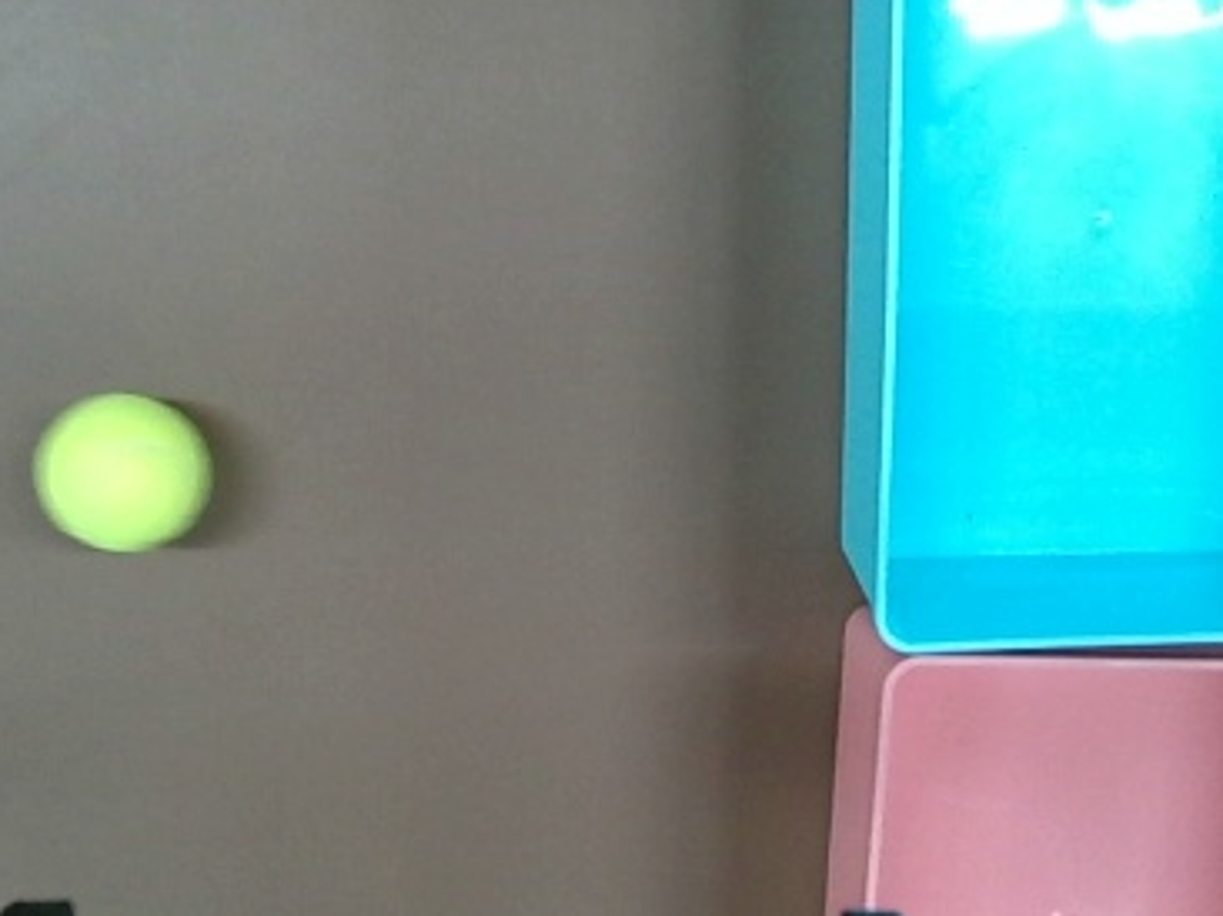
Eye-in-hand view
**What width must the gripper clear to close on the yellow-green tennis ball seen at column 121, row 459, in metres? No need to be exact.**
About 0.07 metres

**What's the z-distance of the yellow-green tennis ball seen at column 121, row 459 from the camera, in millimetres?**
About 529 millimetres

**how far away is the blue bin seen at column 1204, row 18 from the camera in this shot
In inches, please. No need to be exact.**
About 21 inches

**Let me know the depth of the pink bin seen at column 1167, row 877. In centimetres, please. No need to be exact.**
About 62 centimetres

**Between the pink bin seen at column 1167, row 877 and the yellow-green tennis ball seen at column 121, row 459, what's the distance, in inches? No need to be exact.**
About 20 inches

